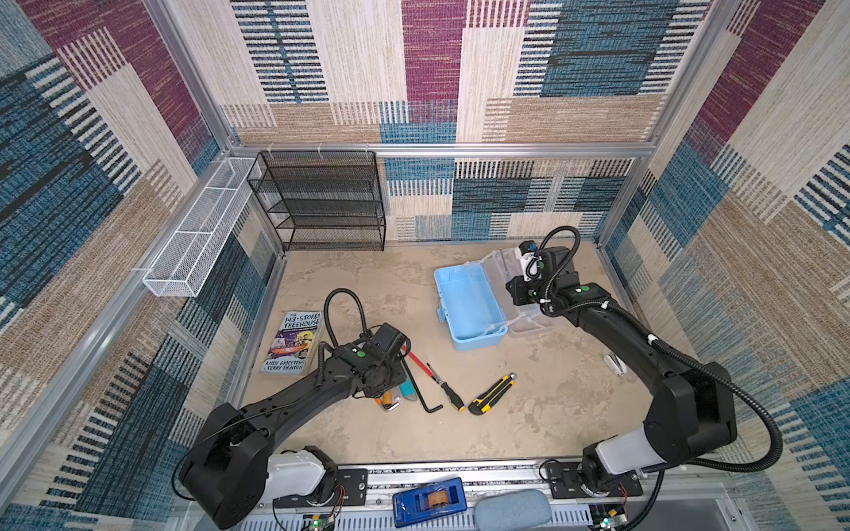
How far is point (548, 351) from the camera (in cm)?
96.2
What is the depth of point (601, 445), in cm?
64.8
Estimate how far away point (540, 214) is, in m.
1.19
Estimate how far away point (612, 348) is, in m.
0.55
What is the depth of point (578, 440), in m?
0.81
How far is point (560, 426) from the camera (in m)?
0.84
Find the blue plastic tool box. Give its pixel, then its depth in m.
(473, 316), 1.050 m
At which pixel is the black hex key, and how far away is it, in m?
(428, 409), 0.856 m
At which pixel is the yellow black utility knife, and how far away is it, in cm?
(483, 402), 85.6 cm
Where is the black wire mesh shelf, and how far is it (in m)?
(339, 208), 1.162 m
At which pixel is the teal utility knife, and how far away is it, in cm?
(408, 390), 88.6 cm
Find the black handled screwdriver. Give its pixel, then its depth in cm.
(456, 401), 85.2 cm
